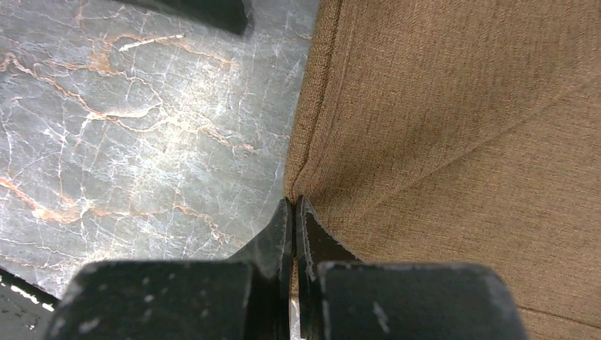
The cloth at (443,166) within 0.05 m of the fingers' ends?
no
